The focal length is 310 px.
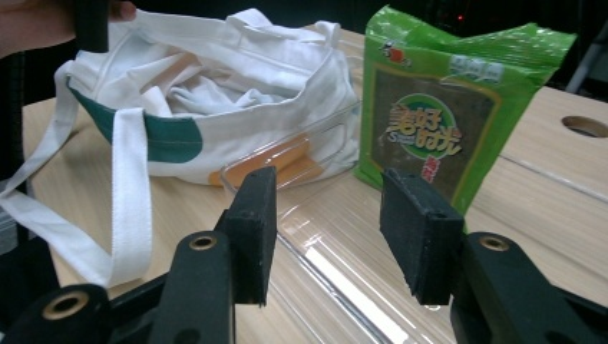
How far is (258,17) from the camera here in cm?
37.4

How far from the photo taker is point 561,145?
0.341 m

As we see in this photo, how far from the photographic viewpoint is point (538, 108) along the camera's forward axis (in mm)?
402

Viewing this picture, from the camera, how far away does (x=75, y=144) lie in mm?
365

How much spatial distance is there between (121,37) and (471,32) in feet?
6.203

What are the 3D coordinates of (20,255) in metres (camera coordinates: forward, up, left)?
(0.284, -0.077, 0.259)

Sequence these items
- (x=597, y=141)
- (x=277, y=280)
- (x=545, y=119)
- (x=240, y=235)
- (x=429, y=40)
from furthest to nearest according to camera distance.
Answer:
(x=545, y=119)
(x=597, y=141)
(x=277, y=280)
(x=429, y=40)
(x=240, y=235)

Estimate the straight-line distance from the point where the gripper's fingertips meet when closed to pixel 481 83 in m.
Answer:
0.121

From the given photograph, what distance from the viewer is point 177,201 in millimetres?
289

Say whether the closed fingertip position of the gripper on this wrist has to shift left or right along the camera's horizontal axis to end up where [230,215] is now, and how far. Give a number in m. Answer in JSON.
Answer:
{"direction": "left", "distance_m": 0.026}

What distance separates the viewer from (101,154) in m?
0.349

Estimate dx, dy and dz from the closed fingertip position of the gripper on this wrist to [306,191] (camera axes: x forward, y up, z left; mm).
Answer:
(181, -12, 6)

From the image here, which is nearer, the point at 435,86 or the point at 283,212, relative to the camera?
the point at 435,86

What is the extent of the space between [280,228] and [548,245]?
212 millimetres

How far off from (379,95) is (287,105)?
2.71 inches

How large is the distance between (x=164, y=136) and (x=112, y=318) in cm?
19.9

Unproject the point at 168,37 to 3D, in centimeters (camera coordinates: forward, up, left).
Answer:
(40.8, 17.6, 17.8)

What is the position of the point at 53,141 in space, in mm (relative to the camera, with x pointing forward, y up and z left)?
(363, 36, 293)

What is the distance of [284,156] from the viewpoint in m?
0.259

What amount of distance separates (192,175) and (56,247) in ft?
0.379

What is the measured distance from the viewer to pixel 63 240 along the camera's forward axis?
0.248 meters

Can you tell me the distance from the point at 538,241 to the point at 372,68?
19.0 centimetres

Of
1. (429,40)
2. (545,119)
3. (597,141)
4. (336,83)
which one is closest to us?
(429,40)

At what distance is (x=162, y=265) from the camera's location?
237mm

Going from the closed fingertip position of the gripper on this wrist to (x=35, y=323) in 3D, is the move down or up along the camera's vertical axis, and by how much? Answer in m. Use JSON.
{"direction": "down", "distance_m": 0.019}

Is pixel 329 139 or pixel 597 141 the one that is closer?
pixel 329 139

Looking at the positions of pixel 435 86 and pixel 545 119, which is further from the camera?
pixel 545 119
